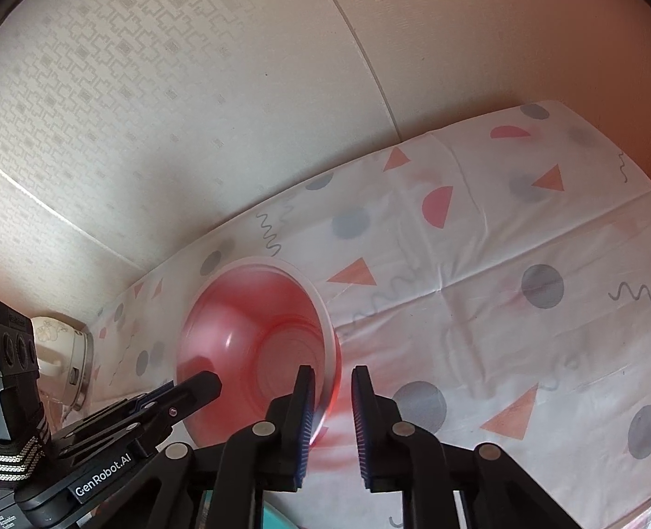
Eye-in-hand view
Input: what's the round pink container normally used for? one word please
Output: holding
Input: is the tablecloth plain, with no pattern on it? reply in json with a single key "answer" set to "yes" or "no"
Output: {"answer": "no"}
Input: Can you measure point (463, 347) to the bowl at (255, 345) (mm)? A rough figure will do. Answer in JSON.
Output: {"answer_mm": 131}
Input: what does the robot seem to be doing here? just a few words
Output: reaching for a pink bowl
